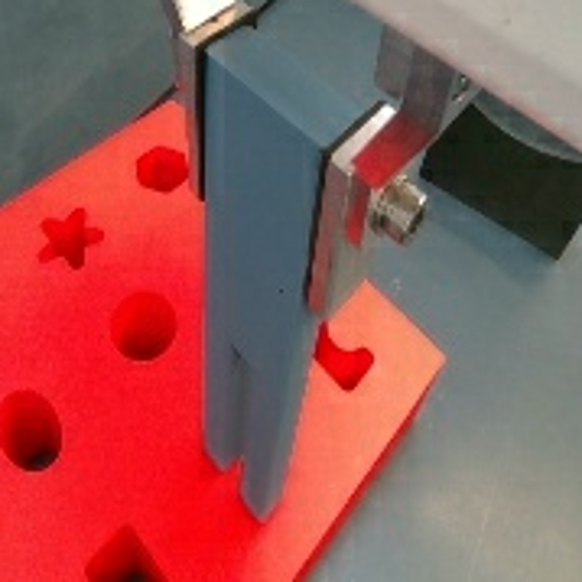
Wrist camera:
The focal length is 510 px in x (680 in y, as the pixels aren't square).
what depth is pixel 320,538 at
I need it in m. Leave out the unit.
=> 0.225
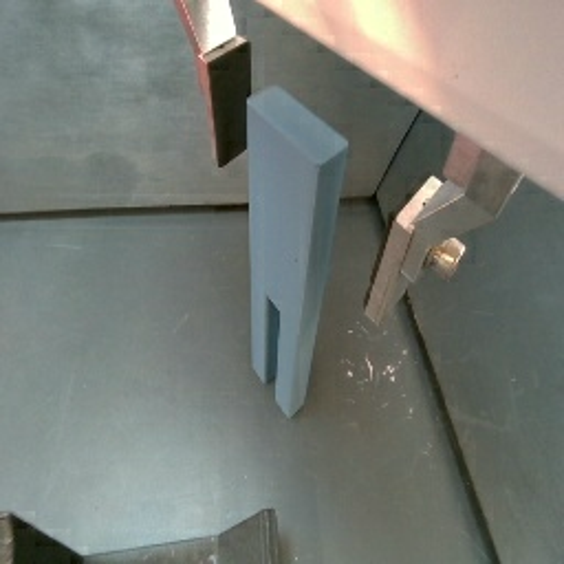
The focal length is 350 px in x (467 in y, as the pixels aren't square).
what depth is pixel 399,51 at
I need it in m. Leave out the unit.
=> 0.071
